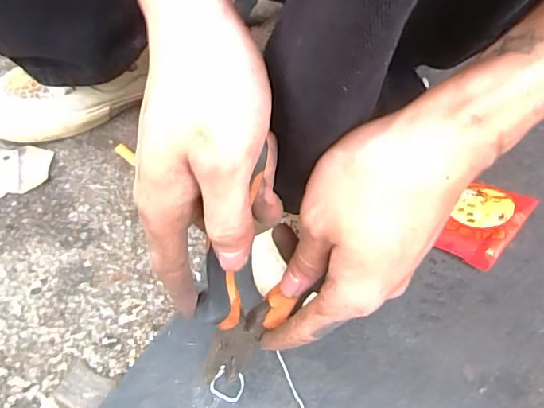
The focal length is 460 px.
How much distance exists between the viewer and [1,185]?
1.452 feet

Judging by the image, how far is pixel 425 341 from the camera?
334mm

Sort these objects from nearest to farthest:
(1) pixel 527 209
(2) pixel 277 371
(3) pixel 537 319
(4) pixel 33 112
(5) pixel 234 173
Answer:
(5) pixel 234 173 < (2) pixel 277 371 < (3) pixel 537 319 < (1) pixel 527 209 < (4) pixel 33 112

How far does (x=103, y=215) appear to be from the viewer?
42.5 cm

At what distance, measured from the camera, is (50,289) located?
0.374 metres

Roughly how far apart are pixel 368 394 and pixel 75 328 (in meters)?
0.224

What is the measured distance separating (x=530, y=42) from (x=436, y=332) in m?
0.227

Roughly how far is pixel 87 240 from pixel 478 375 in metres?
0.331

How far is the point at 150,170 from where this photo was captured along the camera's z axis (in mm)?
186

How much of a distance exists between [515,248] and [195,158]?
0.322 metres

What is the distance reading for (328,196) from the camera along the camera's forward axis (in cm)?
19.8

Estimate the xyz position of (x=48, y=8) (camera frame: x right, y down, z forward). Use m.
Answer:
(-0.174, -0.153, 0.364)

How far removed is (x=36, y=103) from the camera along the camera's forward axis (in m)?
0.463

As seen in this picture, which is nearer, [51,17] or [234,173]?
[234,173]

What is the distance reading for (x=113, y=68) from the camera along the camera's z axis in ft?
1.398

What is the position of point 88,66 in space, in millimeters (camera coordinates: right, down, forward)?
(-162, -121, 410)

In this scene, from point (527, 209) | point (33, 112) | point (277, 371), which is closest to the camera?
point (277, 371)

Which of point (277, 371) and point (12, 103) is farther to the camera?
point (12, 103)

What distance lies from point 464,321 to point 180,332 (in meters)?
0.212

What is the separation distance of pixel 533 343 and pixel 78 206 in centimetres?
39.8

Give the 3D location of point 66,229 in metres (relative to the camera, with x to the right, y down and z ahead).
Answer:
(-0.185, 0.023, 0.414)

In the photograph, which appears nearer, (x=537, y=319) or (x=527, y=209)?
(x=537, y=319)

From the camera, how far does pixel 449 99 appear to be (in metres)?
0.181
